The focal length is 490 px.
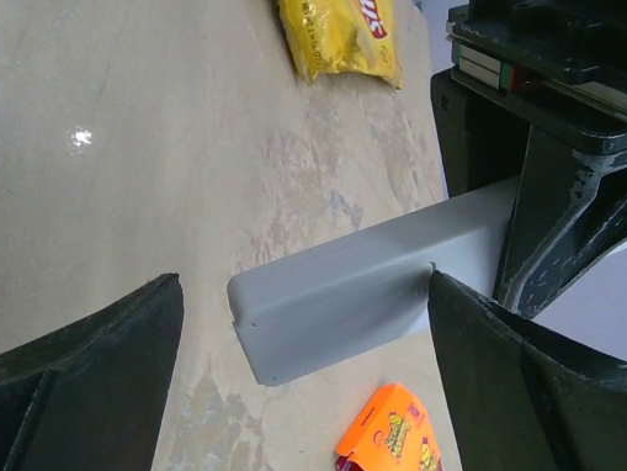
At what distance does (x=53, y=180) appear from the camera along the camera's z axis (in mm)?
233

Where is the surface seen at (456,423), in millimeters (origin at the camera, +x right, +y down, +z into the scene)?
(35, 46, 121)

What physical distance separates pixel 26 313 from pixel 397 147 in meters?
0.45

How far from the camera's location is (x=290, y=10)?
387mm

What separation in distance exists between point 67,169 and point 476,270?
7.85 inches

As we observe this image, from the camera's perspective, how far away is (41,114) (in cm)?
23.1

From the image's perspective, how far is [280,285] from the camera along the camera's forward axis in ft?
0.46

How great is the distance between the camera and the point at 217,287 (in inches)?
12.28

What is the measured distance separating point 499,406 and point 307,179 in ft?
1.08

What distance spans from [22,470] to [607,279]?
61.9cm

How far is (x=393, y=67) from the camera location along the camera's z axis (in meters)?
0.51

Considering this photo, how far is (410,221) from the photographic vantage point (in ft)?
0.49

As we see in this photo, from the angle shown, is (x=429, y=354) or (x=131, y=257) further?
(x=429, y=354)

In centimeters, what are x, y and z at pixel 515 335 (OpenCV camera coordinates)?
(3.9, 1.9, 9.3)

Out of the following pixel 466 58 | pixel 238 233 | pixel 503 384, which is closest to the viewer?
pixel 503 384

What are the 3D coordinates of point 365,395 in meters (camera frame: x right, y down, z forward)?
(0.047, 0.144, 0.442)

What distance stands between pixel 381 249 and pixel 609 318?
523 mm

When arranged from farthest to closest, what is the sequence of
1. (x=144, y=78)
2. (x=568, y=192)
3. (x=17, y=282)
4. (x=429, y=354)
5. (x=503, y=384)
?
(x=429, y=354)
(x=144, y=78)
(x=17, y=282)
(x=568, y=192)
(x=503, y=384)

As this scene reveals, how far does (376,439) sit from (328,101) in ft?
0.99

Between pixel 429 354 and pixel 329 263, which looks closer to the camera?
pixel 329 263

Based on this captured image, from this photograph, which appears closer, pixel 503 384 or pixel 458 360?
pixel 503 384

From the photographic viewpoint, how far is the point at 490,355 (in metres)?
0.10

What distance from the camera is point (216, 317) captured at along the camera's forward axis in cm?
30.8
